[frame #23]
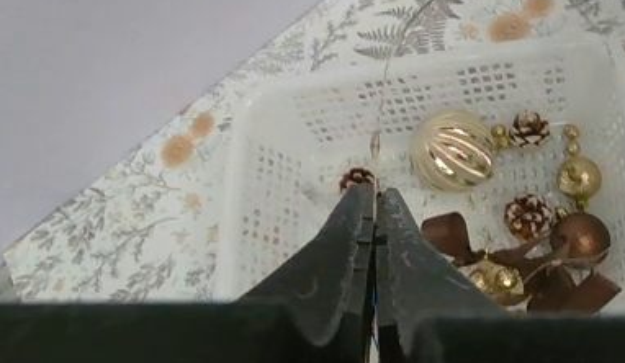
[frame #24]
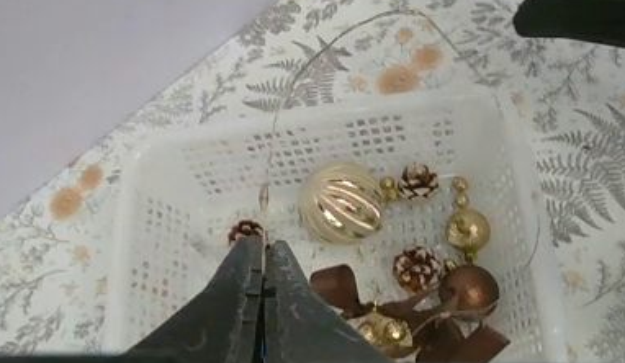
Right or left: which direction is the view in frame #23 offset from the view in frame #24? left
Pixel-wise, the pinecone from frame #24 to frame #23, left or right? right
